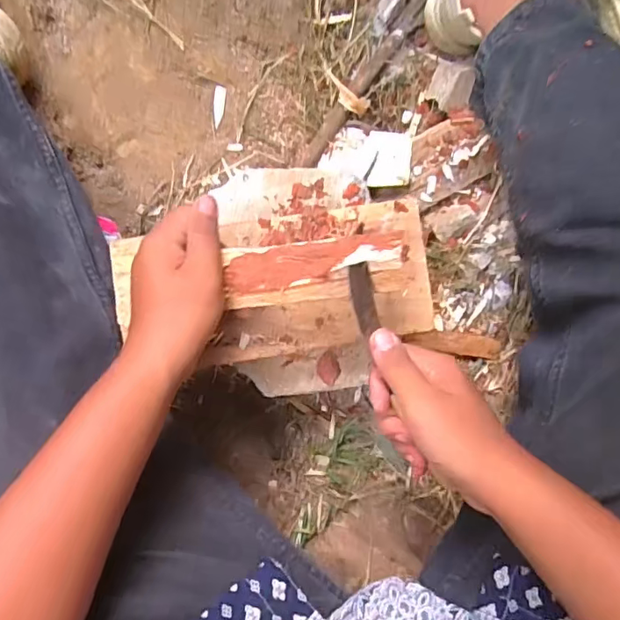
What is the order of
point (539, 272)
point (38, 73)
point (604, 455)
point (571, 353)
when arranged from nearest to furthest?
point (604, 455) → point (571, 353) → point (539, 272) → point (38, 73)

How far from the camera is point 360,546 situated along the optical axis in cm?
54.2

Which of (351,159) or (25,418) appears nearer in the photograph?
(25,418)

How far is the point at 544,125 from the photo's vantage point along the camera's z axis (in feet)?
1.426

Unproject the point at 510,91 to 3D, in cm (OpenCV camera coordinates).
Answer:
(18.7, -20.3, 47.7)

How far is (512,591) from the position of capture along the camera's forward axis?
1.117 ft

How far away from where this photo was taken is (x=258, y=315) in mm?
435

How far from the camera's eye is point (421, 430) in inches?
12.85

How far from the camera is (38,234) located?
449mm

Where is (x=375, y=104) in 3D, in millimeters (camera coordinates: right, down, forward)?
(76, -238, 596)

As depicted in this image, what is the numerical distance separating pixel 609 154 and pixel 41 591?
477 millimetres

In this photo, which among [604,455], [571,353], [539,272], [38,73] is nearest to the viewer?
[604,455]

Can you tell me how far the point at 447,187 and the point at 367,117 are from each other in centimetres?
12.7

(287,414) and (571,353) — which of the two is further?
(287,414)

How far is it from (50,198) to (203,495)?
1.006 ft

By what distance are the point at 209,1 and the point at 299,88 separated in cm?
12.7

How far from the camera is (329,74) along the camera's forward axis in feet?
1.906

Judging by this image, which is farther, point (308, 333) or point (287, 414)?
point (287, 414)

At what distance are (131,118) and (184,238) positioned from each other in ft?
0.865

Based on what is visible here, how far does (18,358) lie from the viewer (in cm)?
37.3

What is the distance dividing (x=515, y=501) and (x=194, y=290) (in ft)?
0.788

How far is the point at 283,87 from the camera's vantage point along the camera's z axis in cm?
57.8

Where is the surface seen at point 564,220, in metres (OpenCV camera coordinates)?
(0.201, -0.070, 0.406)
